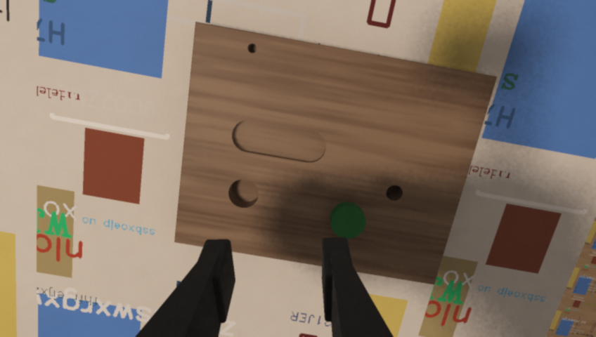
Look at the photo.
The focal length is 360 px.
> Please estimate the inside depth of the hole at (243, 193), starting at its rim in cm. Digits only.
1.0
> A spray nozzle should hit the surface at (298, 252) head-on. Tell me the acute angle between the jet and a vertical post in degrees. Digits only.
0
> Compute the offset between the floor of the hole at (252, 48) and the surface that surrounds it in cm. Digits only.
0.7
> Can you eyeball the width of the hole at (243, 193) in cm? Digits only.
1.7
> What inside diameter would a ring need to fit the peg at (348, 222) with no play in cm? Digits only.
2.0
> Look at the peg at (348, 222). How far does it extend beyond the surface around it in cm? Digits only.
0.7
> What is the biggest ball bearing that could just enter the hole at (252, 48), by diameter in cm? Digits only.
0.5
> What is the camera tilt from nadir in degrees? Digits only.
14
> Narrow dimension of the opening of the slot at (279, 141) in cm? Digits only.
1.8
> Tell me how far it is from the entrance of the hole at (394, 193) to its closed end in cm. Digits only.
1.3
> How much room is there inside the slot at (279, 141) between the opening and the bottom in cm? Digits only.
0.4
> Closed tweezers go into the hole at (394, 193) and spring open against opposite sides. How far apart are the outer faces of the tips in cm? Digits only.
0.9
